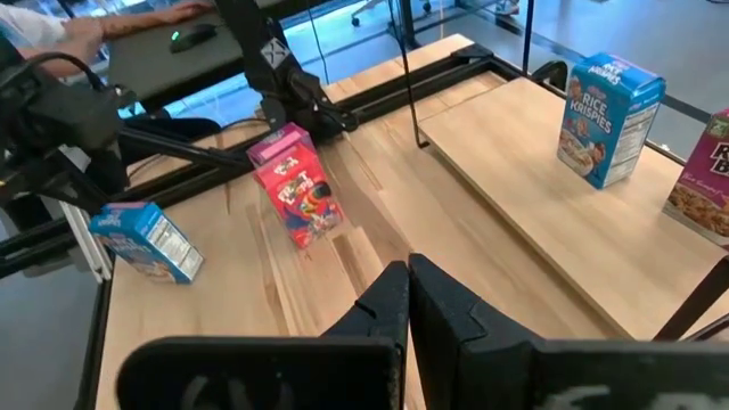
Could you estimate how far pixel [91, 377] is from the camera?
Answer: roughly 17.3 inches
distance from camera to pixel [508, 243]?
Answer: roughly 17.9 inches
Okay, pixel [554, 285] versus pixel [522, 87]: which one's closer to the camera?
Answer: pixel [554, 285]
Distance from pixel [236, 308] to pixel [407, 122]?
Answer: roughly 16.3 inches
Distance of pixel [407, 122] from the lens?
Answer: roughly 26.1 inches
Looking at this photo, what's the depth of pixel [353, 300]?
Answer: roughly 17.5 inches
